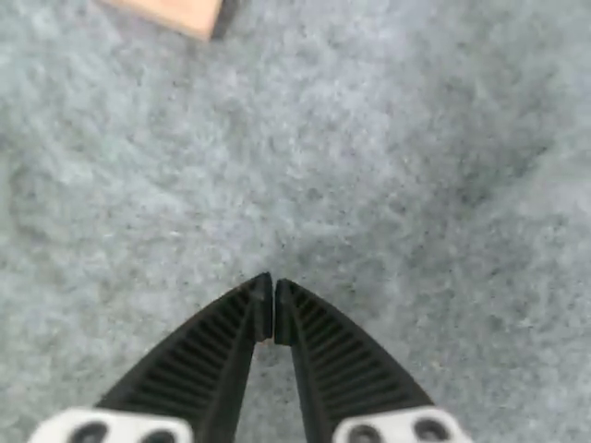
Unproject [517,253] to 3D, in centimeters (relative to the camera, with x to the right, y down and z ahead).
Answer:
(7.8, 1.3, 14.5)

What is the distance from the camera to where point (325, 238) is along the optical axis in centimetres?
13.6

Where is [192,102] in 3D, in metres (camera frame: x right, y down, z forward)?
(-0.030, -0.035, 0.129)

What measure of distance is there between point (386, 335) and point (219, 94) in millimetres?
96

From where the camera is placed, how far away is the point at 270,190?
134 millimetres

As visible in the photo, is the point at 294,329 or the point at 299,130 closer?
the point at 294,329

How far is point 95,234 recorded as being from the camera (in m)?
0.13

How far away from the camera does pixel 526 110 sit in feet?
0.45

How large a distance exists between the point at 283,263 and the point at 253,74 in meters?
0.06

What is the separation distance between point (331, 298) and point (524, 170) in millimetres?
78

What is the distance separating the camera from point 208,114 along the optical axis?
0.13m

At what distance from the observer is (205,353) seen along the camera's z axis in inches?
3.71

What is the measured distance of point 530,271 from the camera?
5.75 inches

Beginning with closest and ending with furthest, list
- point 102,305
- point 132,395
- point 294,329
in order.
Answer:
point 132,395
point 294,329
point 102,305

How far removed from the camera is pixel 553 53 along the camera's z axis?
137 millimetres

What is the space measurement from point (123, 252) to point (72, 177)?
0.03 metres

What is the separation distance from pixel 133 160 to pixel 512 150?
122mm

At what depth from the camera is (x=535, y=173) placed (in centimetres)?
14.2

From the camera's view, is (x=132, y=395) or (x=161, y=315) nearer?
(x=132, y=395)

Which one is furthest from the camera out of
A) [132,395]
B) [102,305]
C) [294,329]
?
[102,305]

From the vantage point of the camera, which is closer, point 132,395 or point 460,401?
point 132,395

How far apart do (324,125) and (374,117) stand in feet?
0.05

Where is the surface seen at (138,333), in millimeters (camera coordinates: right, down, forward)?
(-48, 37, 132)
